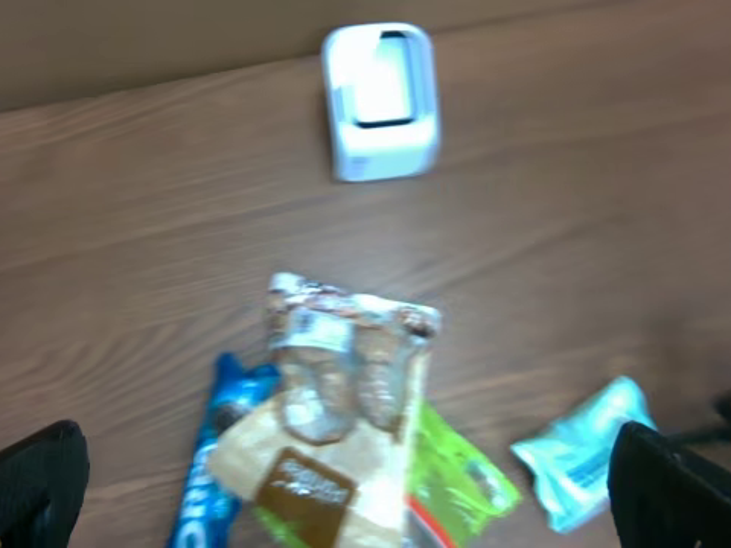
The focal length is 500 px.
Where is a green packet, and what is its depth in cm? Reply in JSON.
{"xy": [463, 495], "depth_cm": 41.0}
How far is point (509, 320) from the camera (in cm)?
47.4
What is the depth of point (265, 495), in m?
0.37
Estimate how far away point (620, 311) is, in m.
0.48
